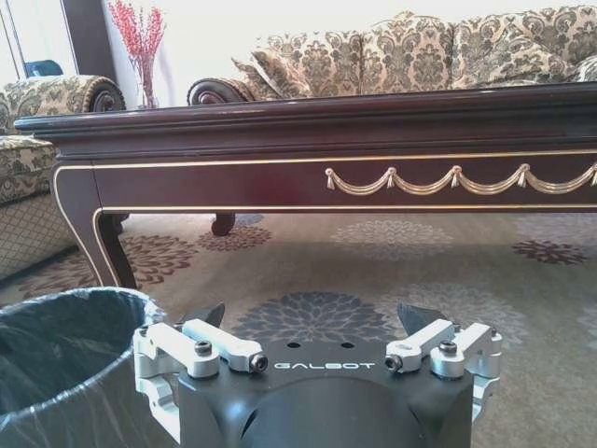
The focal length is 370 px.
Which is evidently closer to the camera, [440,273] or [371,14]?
[440,273]

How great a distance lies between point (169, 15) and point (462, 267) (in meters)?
2.654

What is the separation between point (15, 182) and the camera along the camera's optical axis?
1094mm

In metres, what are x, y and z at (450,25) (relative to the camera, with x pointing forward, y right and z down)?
(2.130, 0.919, -1.181)

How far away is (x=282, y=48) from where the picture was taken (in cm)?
226.3

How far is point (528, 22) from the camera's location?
1978 mm

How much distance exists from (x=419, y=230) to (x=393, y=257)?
310 millimetres

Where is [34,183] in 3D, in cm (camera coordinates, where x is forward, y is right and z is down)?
(116.3, -83.4, -13.8)

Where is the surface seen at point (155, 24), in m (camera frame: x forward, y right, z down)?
(2.593, -0.994, -1.444)

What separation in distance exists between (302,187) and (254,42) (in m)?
1.950

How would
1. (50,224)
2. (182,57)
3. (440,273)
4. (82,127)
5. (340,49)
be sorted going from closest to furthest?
(82,127)
(440,273)
(50,224)
(340,49)
(182,57)

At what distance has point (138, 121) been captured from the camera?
685 mm

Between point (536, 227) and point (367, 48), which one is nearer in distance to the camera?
point (536, 227)

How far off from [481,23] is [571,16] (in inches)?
17.06

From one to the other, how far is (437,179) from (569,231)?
106.9 centimetres

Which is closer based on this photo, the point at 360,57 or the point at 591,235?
the point at 591,235

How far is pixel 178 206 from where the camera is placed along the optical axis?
0.755 m

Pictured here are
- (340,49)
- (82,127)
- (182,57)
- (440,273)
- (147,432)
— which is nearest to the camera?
(147,432)

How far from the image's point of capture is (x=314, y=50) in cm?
222.8

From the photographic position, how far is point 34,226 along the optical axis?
1.211m

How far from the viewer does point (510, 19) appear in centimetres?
200.4

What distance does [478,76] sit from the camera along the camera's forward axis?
200.2cm

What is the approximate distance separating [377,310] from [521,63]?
1.734 m
